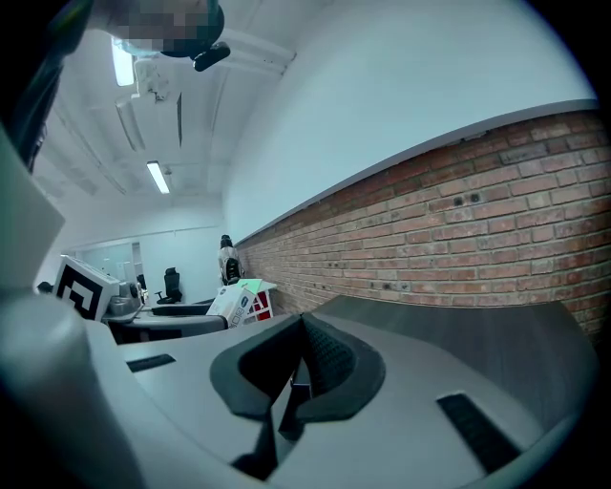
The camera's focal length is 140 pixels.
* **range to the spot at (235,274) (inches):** 93
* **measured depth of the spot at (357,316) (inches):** 24
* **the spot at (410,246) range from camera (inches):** 23
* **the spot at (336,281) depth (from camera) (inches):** 38
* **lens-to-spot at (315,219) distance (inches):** 42
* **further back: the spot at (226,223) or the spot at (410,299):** spot at (226,223)
